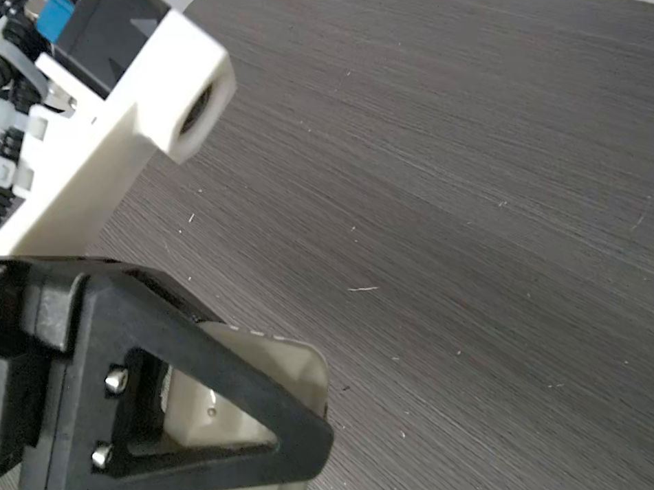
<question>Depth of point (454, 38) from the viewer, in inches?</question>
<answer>20.9 in.</answer>
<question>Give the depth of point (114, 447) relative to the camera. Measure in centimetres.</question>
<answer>11.5 cm.</answer>
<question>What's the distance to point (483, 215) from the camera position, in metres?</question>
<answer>0.431 m.</answer>
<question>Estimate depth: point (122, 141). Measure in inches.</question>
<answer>5.2 in.</answer>
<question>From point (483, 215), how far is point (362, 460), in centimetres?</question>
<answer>20.8 cm.</answer>
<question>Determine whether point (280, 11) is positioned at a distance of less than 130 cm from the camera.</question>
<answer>Yep.</answer>
